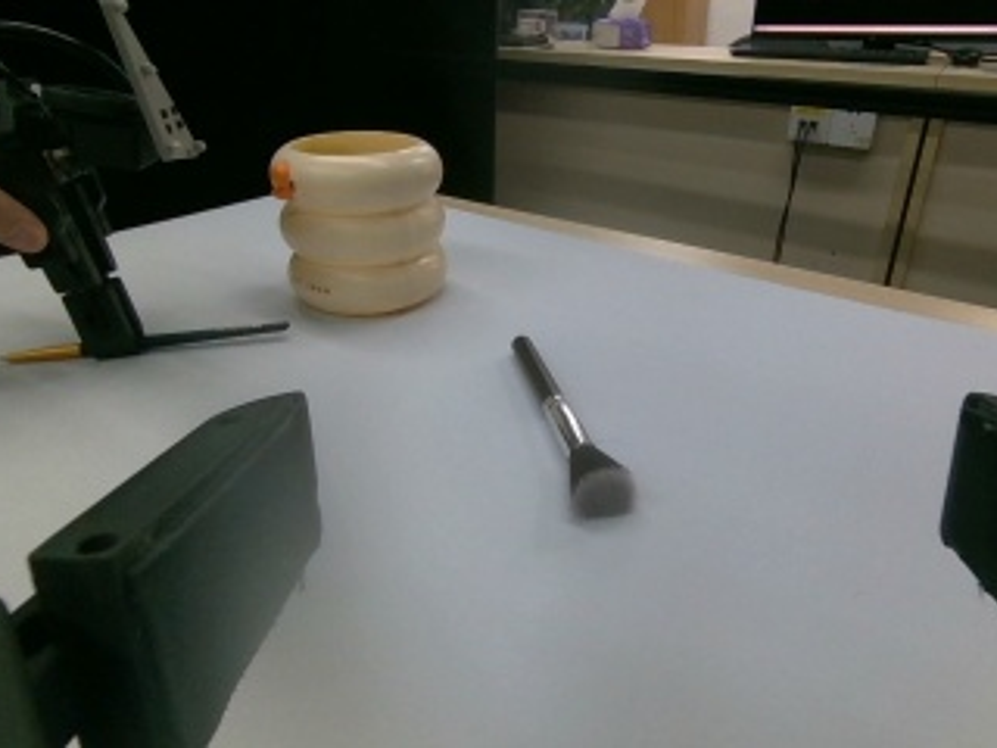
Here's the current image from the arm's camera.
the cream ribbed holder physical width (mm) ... 96
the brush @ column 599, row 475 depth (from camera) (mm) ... 260
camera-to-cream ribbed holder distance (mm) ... 382
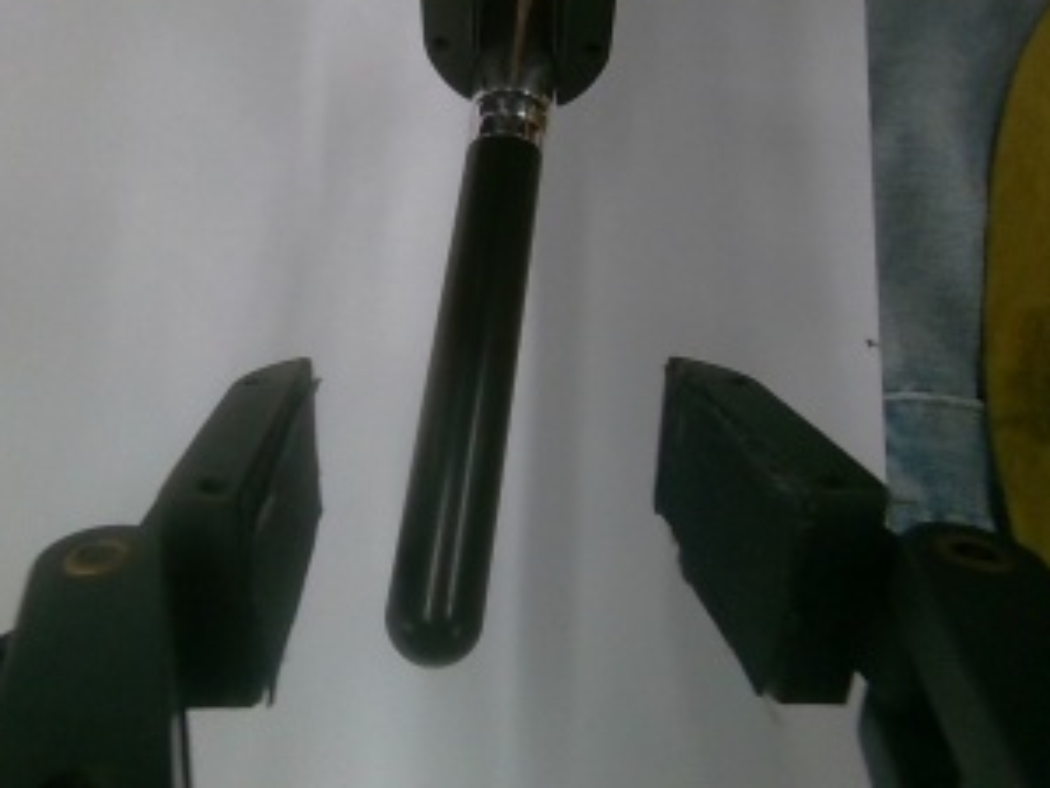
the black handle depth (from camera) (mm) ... 75
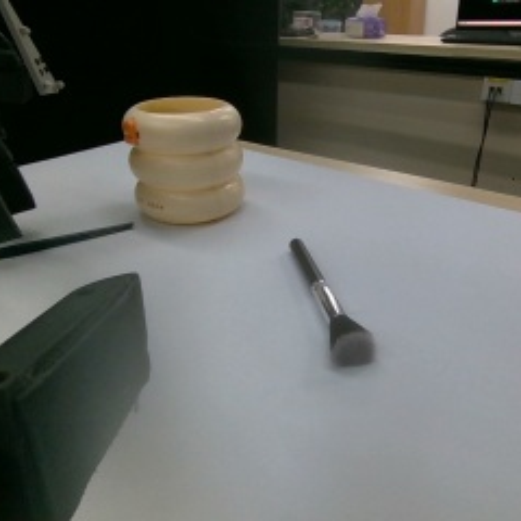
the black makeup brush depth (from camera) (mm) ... 260
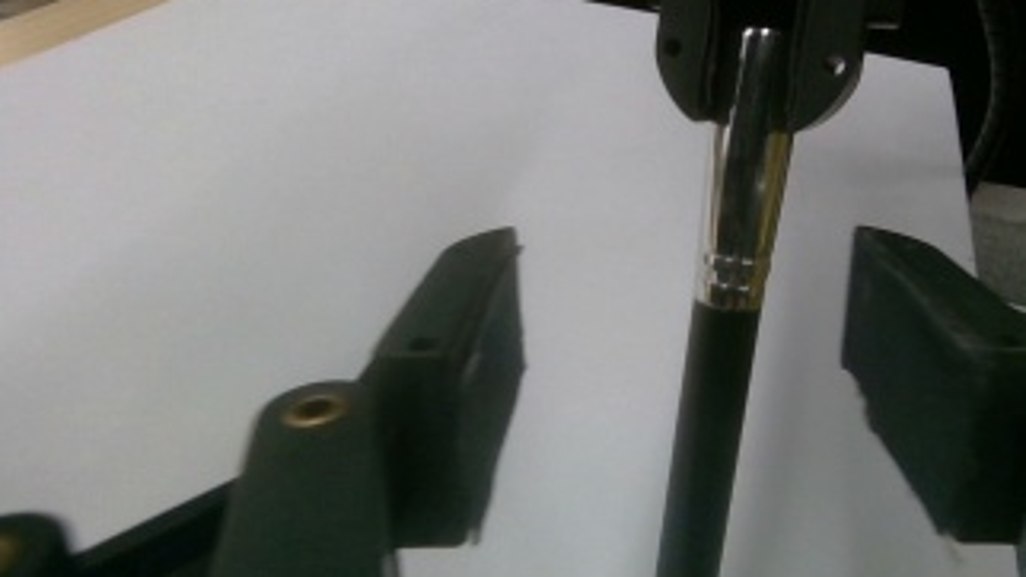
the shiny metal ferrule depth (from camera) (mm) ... 111
